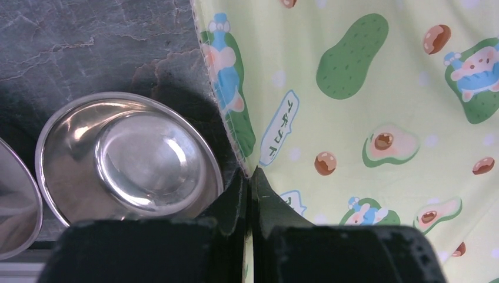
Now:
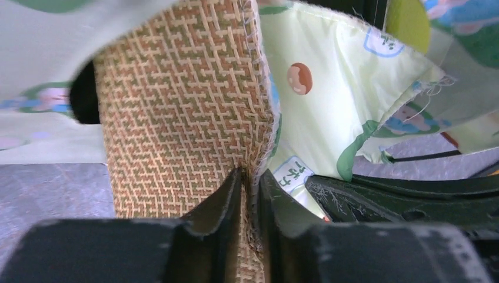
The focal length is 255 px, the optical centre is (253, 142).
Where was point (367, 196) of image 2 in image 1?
moved
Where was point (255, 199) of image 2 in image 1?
moved
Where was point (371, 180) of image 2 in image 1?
moved
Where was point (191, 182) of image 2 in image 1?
out of view
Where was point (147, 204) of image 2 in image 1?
out of view
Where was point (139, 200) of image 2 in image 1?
out of view
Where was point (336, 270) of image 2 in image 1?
on the gripper
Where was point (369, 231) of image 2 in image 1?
on the gripper
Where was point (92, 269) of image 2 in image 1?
on the gripper
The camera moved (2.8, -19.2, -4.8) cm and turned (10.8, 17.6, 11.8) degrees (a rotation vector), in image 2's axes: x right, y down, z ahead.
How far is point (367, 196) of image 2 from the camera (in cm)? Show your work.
In image 1: it moved, so can't triangulate
Depth ≈ 14.0 cm
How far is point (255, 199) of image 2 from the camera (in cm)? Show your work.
In image 1: it moved, so can't triangulate
Depth ≈ 12.5 cm
